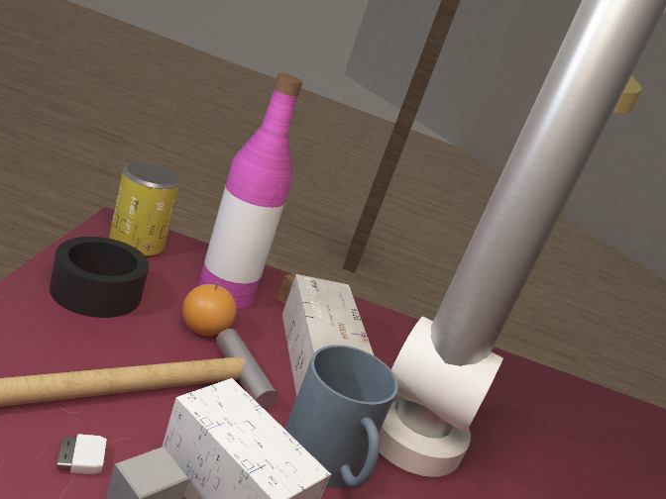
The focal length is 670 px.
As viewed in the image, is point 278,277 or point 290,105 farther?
point 278,277

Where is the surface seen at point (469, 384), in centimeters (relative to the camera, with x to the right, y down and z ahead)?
(13.7, 13.6, 66.5)

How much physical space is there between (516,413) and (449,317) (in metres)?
0.278

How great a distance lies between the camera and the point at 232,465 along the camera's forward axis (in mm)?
539

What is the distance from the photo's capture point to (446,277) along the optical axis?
2.900 metres

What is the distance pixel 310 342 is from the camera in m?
0.750

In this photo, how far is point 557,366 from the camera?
8.189 feet

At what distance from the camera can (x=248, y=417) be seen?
1.914ft

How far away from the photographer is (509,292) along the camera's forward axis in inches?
25.34

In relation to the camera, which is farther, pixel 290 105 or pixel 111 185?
pixel 111 185

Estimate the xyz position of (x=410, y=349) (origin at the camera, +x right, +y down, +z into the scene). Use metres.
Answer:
(0.080, 0.103, 0.684)

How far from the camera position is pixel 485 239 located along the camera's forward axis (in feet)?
2.095

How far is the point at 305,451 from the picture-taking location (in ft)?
1.861

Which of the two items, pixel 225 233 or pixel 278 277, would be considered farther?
pixel 278 277

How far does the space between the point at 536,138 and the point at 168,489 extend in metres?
0.433

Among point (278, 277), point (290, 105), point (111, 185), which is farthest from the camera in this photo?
point (111, 185)

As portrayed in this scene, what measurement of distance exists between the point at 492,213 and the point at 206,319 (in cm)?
34.7

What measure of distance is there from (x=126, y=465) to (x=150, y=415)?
121 millimetres

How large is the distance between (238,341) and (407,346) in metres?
0.204

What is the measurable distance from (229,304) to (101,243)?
0.584ft

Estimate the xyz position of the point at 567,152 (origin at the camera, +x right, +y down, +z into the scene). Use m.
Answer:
(0.210, -0.086, 0.589)

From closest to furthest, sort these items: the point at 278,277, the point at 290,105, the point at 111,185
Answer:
the point at 290,105 < the point at 278,277 < the point at 111,185

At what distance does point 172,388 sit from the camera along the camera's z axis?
708 millimetres
